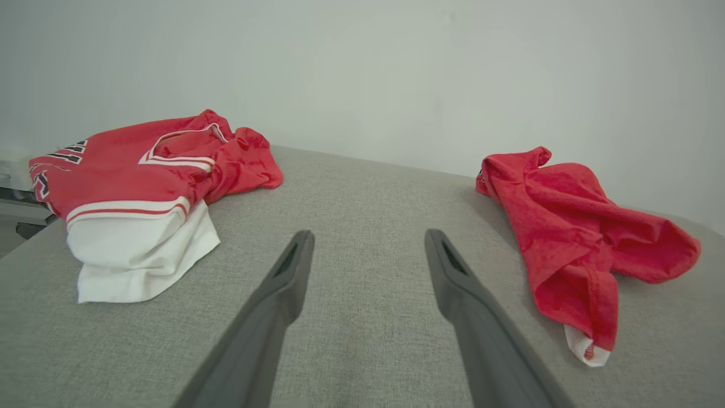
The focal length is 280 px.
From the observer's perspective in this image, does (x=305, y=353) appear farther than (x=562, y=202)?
No

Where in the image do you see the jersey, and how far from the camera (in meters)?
[130,176], 0.245 meters

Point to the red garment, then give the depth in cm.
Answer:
(566, 227), 25.7 cm

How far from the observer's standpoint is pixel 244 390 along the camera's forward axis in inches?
2.22

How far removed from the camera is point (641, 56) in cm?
53.7

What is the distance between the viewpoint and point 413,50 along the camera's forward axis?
0.55 metres

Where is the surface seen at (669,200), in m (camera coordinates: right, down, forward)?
(0.821, -0.044, 0.701)

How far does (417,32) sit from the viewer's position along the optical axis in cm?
53.0

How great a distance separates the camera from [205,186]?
27.0 cm

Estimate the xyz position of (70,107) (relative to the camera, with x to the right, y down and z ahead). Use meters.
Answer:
(-0.695, -0.258, 0.613)

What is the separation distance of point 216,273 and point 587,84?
2.505 ft

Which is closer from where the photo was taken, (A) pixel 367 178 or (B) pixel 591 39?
(A) pixel 367 178

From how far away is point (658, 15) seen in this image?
0.50 m

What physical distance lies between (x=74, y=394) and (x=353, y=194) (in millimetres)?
282

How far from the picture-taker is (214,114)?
0.41 metres

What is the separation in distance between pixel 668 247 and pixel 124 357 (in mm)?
449

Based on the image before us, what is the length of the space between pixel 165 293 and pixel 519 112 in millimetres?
696

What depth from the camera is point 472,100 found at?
1.941ft

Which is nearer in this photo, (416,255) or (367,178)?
(416,255)
